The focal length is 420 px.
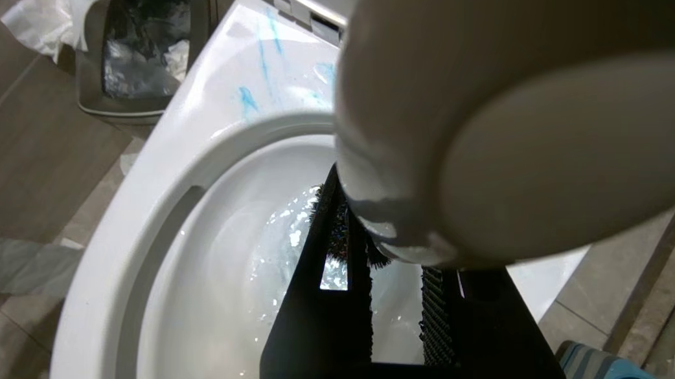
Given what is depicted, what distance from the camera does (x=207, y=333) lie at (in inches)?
18.78

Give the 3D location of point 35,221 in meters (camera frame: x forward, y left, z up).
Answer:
(0.765, 0.545, -0.058)

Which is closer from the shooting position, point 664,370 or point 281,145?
point 281,145

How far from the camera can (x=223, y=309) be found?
19.46 inches

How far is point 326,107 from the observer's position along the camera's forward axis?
1.257 feet

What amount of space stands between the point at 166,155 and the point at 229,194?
8.9 centimetres

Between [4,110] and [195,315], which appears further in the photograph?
[4,110]

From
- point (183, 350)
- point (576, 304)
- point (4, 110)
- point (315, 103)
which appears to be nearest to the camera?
point (315, 103)

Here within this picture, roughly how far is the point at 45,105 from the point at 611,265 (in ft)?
3.196

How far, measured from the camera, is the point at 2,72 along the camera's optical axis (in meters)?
0.560

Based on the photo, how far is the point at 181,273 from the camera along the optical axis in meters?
0.451

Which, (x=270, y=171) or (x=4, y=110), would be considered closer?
(x=270, y=171)

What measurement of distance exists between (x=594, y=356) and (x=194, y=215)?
600 millimetres

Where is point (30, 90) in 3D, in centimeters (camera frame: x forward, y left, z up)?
(60.6, 43.9, 14.2)

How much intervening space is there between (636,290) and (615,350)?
11.4 centimetres

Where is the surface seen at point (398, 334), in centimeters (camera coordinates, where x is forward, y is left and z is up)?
(45.0, -6.6, -15.6)

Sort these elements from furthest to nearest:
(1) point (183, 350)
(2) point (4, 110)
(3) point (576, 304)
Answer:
(3) point (576, 304) > (2) point (4, 110) > (1) point (183, 350)

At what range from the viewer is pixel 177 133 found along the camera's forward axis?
0.390m

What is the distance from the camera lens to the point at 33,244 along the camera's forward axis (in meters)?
0.637

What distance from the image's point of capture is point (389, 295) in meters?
0.479

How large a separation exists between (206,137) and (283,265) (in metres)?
0.202

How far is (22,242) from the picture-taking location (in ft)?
2.023

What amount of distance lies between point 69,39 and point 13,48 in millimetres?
74
